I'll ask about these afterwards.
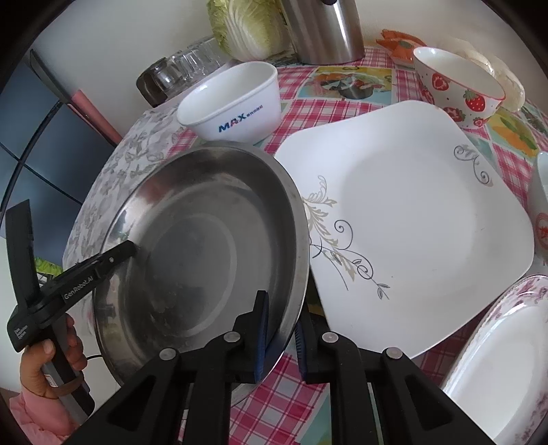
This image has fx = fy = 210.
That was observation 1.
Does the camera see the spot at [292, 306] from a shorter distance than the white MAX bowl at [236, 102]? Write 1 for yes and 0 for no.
1

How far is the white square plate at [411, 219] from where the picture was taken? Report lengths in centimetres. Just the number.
12.0

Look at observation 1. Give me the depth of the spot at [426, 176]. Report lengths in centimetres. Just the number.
12.5

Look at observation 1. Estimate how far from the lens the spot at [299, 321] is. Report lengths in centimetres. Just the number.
9.3

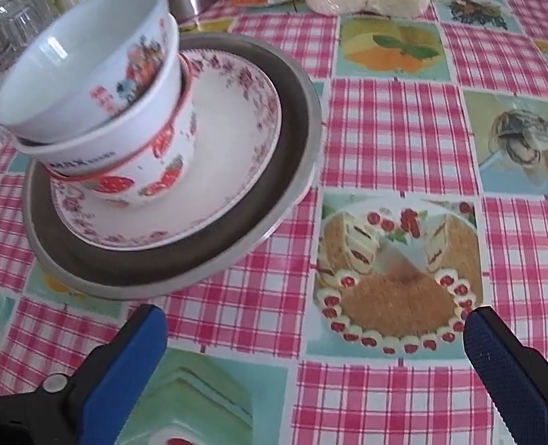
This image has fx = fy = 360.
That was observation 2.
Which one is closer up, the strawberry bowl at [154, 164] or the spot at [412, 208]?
strawberry bowl at [154, 164]

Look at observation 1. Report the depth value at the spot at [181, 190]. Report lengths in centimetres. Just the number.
19.9

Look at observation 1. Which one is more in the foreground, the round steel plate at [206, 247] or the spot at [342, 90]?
round steel plate at [206, 247]

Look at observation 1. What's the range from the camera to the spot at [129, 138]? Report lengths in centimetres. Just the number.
38.7

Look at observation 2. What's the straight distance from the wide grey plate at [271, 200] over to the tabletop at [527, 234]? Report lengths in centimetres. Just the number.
18.5

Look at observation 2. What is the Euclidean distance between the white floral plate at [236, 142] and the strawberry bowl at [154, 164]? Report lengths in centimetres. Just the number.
7.9

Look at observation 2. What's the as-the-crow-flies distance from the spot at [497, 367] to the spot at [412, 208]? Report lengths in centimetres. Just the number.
17.3

